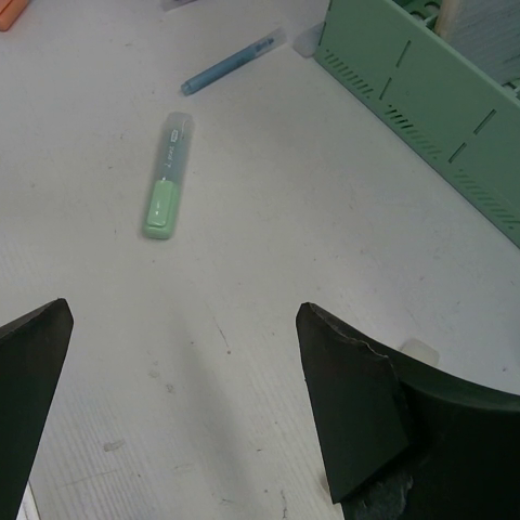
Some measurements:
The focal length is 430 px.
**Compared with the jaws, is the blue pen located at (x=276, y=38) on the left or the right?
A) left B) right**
B

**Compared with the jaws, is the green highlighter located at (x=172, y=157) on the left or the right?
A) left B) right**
A

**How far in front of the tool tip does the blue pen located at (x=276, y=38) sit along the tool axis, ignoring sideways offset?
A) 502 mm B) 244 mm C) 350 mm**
C

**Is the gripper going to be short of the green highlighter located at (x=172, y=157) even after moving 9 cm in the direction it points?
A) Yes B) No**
A

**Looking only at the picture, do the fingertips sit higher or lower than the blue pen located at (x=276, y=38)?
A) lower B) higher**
A

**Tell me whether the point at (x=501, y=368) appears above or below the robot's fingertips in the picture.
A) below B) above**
A

